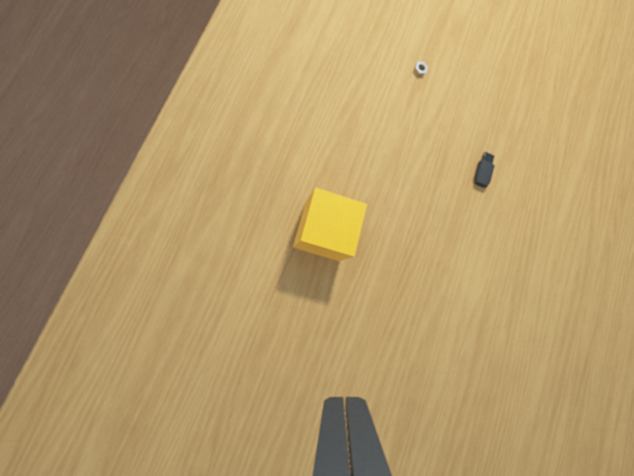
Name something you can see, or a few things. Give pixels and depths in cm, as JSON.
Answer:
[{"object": "block", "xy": [330, 225], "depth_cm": 31.6}, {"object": "nut", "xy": [422, 67], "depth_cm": 41.3}, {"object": "plug", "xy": [484, 171], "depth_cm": 40.0}]

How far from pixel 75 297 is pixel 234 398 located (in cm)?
16.0

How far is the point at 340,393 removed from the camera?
13.53 inches

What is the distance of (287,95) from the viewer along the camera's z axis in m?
0.378

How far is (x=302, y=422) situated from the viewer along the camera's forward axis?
333 mm

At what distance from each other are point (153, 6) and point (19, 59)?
45.3 centimetres

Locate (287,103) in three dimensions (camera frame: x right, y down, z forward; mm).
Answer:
(-30, -137, 376)

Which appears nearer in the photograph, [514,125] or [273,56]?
[273,56]

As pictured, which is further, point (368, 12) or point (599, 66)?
point (599, 66)

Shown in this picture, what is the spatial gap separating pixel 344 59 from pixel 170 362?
34.8 centimetres

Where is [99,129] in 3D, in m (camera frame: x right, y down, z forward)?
(-0.694, -0.346, 1.174)

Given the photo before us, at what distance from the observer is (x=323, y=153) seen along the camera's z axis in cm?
37.6

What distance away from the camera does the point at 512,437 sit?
14.62 inches

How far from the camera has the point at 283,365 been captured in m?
0.337

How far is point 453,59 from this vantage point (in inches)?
16.77

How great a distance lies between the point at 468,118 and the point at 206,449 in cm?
42.6

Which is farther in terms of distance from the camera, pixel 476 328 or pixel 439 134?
pixel 439 134

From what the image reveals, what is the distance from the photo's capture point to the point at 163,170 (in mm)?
342
